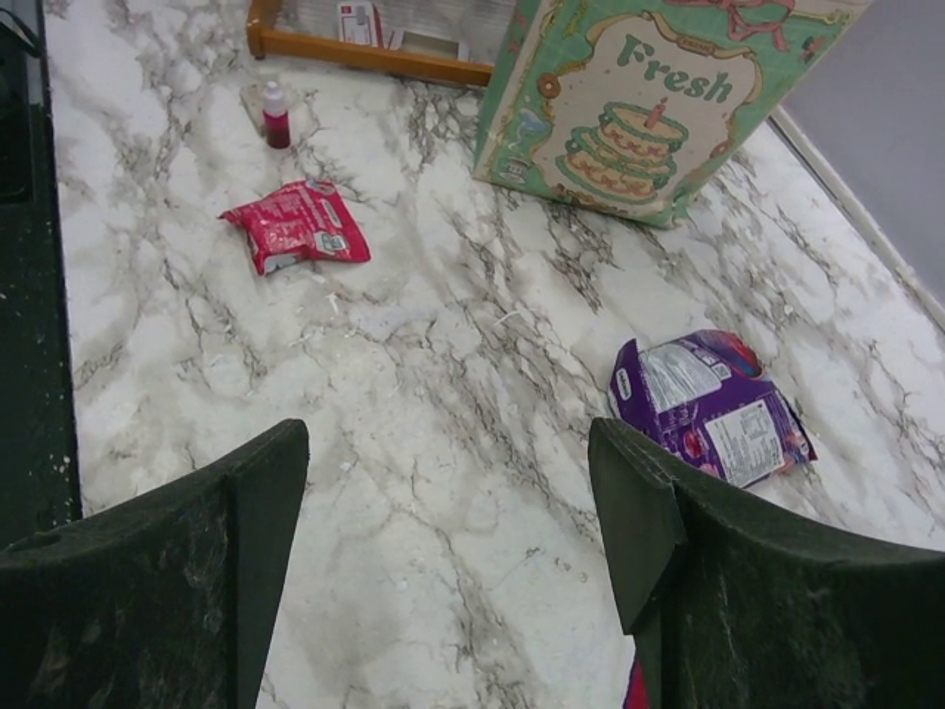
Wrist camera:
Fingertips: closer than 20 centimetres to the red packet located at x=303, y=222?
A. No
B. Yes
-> A
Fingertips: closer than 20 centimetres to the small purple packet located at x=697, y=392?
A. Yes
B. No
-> B
